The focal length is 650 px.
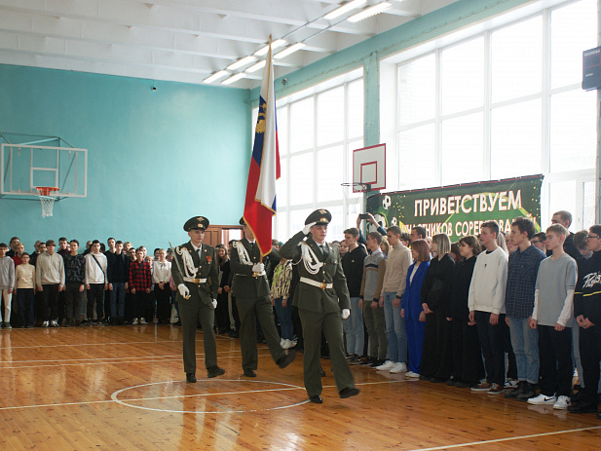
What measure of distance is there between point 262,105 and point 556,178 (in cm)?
566

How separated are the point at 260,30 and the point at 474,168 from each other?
5954 millimetres

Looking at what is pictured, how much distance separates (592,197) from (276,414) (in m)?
6.76

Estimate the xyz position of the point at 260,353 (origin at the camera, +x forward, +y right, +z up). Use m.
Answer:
(10.11, -0.62, -1.97)

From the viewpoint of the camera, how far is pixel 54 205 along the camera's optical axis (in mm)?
17113

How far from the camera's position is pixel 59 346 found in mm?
10724

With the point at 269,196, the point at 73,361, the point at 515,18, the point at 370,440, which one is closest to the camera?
the point at 370,440

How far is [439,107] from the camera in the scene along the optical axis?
1328 centimetres

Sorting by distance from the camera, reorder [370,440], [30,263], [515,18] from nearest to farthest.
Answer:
[370,440] < [515,18] < [30,263]

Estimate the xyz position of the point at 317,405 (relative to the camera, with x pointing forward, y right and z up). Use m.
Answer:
(6.27, 0.16, -1.73)

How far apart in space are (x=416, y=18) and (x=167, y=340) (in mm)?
8019

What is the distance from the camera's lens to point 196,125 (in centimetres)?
1903

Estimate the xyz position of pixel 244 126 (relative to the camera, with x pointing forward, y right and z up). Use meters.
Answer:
(19.75, -1.68, 3.00)

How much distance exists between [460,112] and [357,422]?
8.53 meters

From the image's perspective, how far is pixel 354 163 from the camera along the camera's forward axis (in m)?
14.5

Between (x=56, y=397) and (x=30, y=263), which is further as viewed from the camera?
(x=30, y=263)

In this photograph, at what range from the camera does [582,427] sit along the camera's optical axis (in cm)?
558

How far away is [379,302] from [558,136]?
470cm

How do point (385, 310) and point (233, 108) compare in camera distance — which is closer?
point (385, 310)

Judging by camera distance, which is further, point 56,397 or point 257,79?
point 257,79

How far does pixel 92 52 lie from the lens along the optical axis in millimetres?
16278

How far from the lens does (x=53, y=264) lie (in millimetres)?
14035

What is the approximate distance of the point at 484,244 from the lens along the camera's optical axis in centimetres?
724
